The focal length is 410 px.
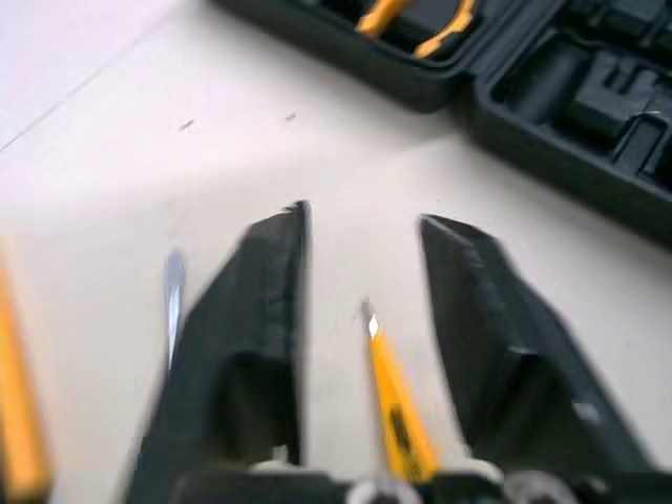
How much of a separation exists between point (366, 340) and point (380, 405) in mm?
27

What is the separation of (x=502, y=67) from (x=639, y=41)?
0.277 feet

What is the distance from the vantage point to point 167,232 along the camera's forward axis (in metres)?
0.226

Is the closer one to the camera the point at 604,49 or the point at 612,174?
the point at 612,174

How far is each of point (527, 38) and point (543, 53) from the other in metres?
0.012

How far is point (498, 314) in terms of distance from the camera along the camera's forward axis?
2.46 inches

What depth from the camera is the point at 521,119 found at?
0.200 meters

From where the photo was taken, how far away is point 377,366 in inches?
6.93

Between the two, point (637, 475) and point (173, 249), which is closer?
point (637, 475)

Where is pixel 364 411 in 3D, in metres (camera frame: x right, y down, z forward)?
(0.012, 0.066, 0.171)

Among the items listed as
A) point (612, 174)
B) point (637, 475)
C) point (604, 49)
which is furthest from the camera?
point (604, 49)

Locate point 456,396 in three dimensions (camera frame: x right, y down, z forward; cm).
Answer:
(2.2, 2.7, 7.6)

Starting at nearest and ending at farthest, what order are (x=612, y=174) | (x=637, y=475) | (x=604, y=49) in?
(x=637, y=475) < (x=612, y=174) < (x=604, y=49)

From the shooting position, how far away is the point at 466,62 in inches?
8.71

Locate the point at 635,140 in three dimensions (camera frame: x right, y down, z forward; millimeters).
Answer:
(149, -56, 203)

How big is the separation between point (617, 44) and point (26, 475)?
1.157 feet

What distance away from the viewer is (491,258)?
72mm

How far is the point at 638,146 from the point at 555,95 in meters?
0.047

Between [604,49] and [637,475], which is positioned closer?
[637,475]

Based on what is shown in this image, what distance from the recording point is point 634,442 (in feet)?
0.199

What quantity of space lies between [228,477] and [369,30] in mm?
234

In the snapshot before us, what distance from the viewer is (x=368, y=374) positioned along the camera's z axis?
17.6cm

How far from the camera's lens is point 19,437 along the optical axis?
171mm
